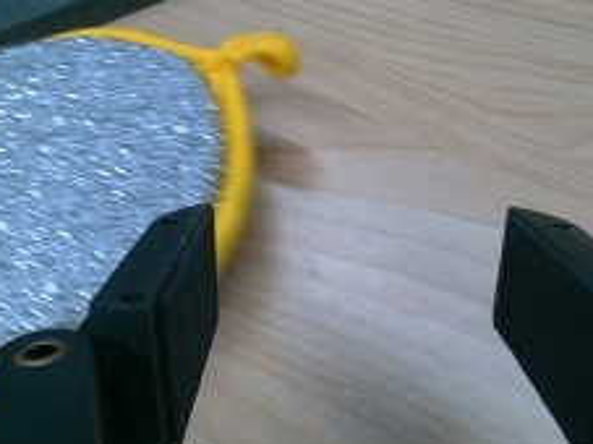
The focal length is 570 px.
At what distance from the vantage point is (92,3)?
215 mm

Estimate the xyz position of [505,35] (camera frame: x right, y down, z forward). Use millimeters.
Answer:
(74, -66, 198)

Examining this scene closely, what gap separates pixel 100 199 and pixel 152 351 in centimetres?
8.2

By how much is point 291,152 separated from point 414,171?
0.129 ft

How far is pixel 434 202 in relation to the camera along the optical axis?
16.9 cm

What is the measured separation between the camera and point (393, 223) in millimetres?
166

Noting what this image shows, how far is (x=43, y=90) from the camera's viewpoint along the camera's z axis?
0.165 meters

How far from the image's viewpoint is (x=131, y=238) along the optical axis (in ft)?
0.452

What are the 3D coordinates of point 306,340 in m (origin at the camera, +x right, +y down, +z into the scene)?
(0.003, 0.032, 0.152)

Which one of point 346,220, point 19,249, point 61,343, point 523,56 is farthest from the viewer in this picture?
point 523,56

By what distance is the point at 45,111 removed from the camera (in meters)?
0.160

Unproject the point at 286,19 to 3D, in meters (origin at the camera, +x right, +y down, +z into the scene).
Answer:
(-0.004, -0.076, 0.215)

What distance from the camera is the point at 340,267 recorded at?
0.161 meters

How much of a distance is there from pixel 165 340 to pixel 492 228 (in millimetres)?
117

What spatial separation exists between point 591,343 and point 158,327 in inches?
2.25

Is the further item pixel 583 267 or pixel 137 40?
pixel 137 40

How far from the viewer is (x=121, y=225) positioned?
14.0cm

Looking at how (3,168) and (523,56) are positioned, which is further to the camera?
(523,56)

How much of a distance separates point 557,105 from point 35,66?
0.163 m

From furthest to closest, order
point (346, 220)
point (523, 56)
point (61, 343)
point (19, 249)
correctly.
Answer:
point (523, 56) → point (346, 220) → point (19, 249) → point (61, 343)

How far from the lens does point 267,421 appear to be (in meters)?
0.143

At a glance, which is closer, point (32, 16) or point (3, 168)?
point (3, 168)
